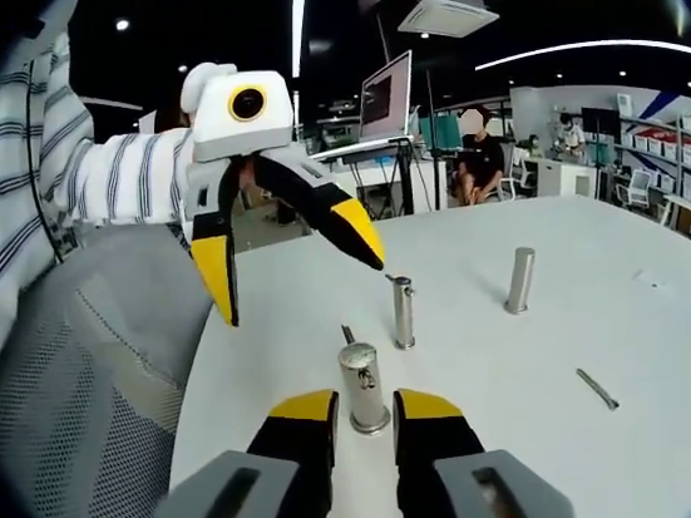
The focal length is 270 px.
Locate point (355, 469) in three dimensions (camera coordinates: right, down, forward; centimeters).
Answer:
(0.5, 12.2, 11.8)

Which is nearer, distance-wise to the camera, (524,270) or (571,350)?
(571,350)

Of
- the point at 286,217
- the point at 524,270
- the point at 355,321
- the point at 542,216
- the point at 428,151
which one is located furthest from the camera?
the point at 286,217

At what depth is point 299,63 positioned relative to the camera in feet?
10.433

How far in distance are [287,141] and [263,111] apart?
0.036 meters

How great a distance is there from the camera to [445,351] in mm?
198

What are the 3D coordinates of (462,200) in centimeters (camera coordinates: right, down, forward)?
(97.7, -50.8, 205.5)

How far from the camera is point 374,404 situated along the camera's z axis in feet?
0.437

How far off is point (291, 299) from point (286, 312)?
0.030 meters

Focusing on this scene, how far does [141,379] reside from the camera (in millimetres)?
198

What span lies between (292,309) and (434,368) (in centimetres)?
17.3

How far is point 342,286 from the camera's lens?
1.073 feet

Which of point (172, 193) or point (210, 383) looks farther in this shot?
point (172, 193)

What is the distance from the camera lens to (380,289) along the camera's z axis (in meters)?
0.308

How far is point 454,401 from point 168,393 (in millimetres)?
272

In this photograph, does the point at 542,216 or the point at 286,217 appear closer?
the point at 542,216

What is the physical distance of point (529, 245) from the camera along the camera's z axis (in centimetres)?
35.8

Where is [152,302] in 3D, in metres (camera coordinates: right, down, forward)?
(-0.236, 0.049, 0.258)

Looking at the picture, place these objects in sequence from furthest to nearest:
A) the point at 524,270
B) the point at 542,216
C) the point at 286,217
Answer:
the point at 286,217, the point at 542,216, the point at 524,270

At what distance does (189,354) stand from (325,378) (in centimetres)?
19.0

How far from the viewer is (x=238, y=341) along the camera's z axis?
0.251 meters

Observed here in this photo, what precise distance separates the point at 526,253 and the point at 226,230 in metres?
0.235

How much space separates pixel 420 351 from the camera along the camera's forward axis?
0.204 meters
